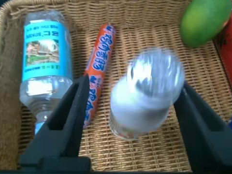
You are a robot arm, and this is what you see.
> What's the camera's distance to the green fruit at (205, 20), in centimeters? Round it. Leave out the unit.
22
> depth check: the surface at (120, 45) vs the surface at (46, 37), which is farther
surface at (120, 45)
> How far into the scene is the surface at (63, 63), counting from the camera, in centimeters? Round it. Leave out the unit.
20
> Give the range difference of the surface at (176, 18) relative to the surface at (151, 80). In centimeters, please. Round it. Leave out the unit.
19
> Can you estimate how far the green fruit at (205, 20) is from the surface at (63, 63), in centimeters? Round it. Leave out the unit.
21
